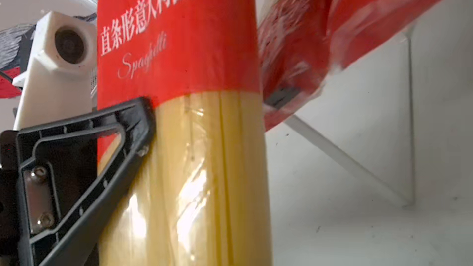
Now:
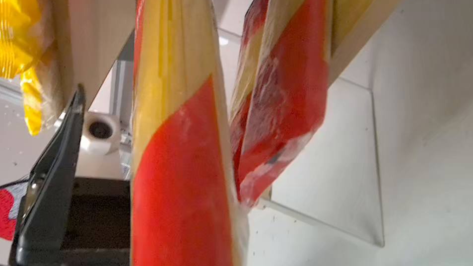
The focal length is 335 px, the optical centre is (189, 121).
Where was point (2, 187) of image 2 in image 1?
out of view
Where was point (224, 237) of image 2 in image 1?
moved
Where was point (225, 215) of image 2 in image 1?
moved
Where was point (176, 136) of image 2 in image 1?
moved
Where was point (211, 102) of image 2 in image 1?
moved
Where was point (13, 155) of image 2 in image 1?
out of view
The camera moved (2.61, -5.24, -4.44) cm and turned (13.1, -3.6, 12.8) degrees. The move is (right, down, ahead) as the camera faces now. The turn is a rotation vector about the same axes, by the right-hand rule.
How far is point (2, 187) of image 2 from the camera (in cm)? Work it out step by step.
Match in image 1: out of view, so can't triangulate
Estimated depth ≈ 85.2 cm
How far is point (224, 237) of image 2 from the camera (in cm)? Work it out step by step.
Match in image 1: it moved, so can't triangulate
Estimated depth ≈ 7.0 cm
